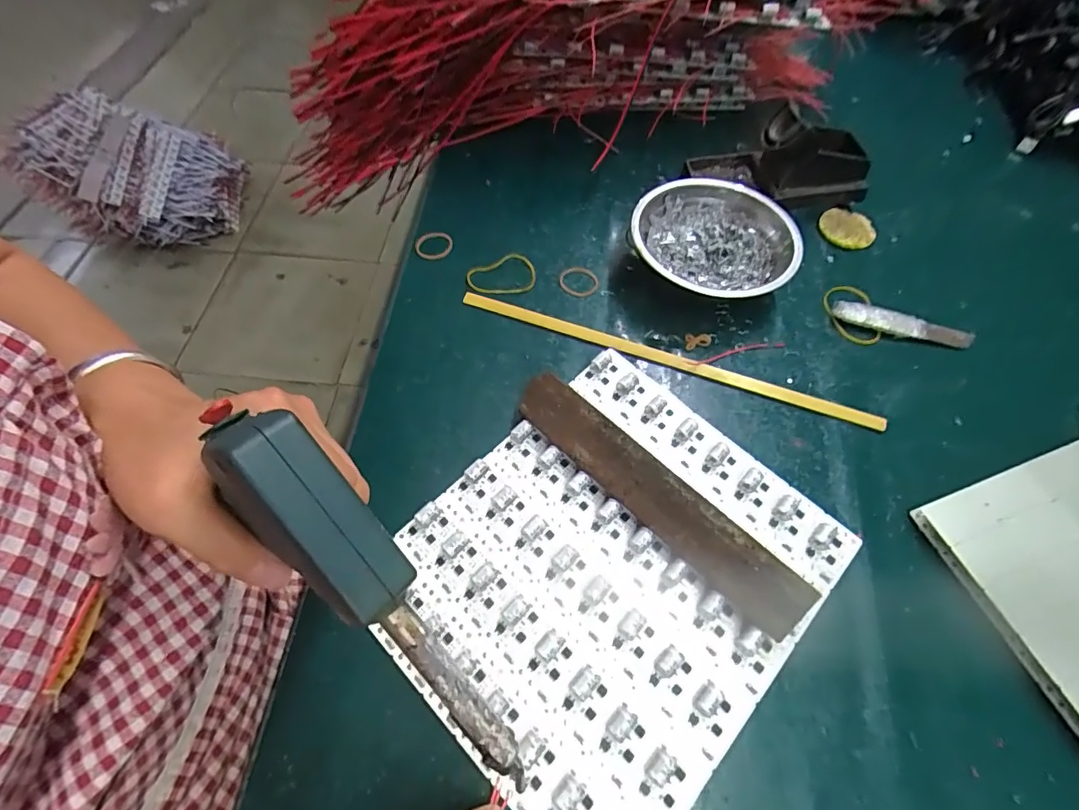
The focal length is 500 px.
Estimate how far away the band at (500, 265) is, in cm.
40.2
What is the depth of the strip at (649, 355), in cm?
36.9
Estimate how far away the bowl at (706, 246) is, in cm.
40.0
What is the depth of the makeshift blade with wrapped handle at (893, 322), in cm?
38.8
